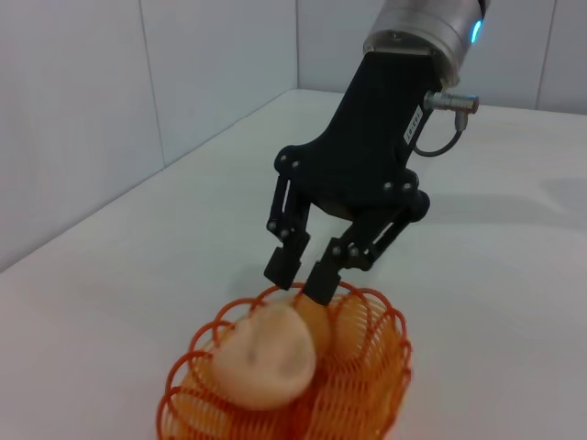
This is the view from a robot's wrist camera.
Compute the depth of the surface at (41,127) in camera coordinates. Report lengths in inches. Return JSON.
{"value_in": 19.7}
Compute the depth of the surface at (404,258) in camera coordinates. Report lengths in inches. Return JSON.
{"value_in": 19.5}
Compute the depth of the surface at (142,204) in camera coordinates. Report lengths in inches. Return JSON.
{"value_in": 23.4}
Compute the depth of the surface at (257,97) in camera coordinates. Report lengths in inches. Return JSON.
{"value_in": 33.4}
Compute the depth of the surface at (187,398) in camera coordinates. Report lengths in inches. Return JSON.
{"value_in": 13.3}
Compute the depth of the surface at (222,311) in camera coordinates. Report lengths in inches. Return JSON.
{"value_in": 16.8}
